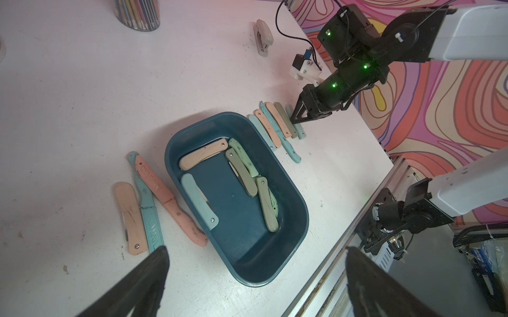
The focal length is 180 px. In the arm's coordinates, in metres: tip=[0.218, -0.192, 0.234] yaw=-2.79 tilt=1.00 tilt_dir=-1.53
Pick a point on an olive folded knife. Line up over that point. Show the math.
Olive folded knife: at (266, 202)
Spot straight below the gripper: (194, 252)
Gap right in the picture ≈ 0.118 m
Gap up in the picture ≈ 0.077 m
Picture right, in the arm's axes = (cos(yaw), sin(yaw)) = (cos(-2.79), sin(-2.79)) = (-0.939, -0.344)
Picture up, in the arm's axes = (-sin(yaw), cos(yaw)) = (0.344, -0.939)
Move = gap right × picture right + gap up × picture up = 0.118 × (-0.939, -0.344) + 0.077 × (0.344, -0.939) = (-0.084, -0.113) m
Target = tip + move = (0.218, -0.192) + (-0.084, -0.113) = (0.134, -0.305) m
Distance to move = √((-0.084)² + (-0.113)²) = 0.141 m
Lined up already (within 0.02 m)? 0.141 ≥ 0.02, so no
